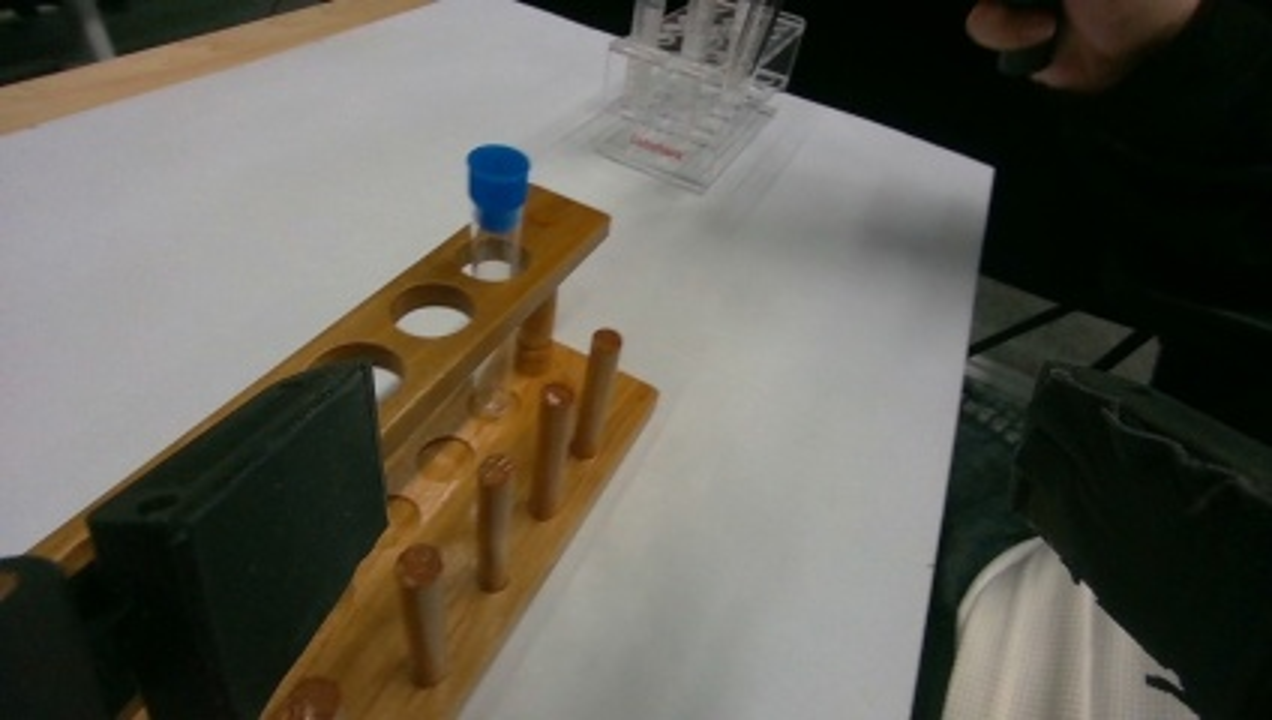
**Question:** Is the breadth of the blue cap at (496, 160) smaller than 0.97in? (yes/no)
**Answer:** Yes.

